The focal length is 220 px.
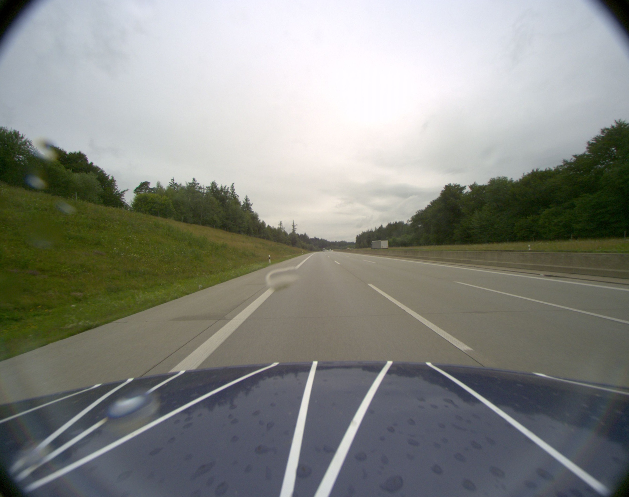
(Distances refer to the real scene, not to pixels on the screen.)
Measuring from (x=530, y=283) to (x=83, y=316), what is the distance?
1524 cm

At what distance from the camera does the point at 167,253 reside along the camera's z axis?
17.3 metres

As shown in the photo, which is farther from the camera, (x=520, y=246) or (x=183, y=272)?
(x=520, y=246)

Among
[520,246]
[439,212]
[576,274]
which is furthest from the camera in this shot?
[439,212]

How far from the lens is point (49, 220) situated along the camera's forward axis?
42.0 ft

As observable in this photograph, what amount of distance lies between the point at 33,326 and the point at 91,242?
10.3 meters

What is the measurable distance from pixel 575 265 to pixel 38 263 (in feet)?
75.9

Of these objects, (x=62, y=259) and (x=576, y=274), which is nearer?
(x=576, y=274)

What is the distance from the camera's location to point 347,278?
39.0 ft

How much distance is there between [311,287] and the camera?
9.44 m

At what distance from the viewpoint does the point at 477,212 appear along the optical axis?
214 feet

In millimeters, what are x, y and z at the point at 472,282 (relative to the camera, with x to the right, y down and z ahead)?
(6761, 1352, 9504)

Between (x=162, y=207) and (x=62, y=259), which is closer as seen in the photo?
(x=62, y=259)

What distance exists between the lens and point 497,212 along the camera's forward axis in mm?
57744

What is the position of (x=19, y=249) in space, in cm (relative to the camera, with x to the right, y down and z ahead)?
(-1312, -7, 977)

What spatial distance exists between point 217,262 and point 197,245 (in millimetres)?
4088

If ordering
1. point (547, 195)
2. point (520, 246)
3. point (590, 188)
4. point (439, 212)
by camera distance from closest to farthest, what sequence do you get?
point (520, 246) < point (590, 188) < point (547, 195) < point (439, 212)

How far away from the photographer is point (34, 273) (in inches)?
333

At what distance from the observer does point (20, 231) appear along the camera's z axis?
1111 centimetres

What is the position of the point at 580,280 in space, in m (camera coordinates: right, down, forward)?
(10.81, 1.22, 9.02)

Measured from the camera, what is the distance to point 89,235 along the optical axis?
1493cm

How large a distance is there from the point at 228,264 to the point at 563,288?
875 inches

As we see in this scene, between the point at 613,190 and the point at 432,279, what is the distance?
4843 cm
